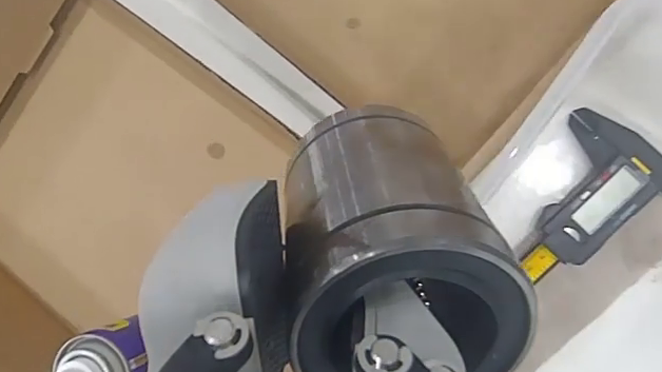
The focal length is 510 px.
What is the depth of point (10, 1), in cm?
32.0
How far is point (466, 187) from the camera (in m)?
0.124
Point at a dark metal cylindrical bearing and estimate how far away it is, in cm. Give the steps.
Pixel: (394, 215)
Edges: (285, 267), (506, 240)
Apparent span = √((506 - 285)² + (267 - 240)²) = 223 px
Physical span ≈ 4.9 cm
Depth = focal length × physical span / apparent span = 510 × 4.9 / 223 = 11.2 cm
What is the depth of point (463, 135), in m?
0.300
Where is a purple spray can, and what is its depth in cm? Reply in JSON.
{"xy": [99, 371], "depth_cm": 24.0}
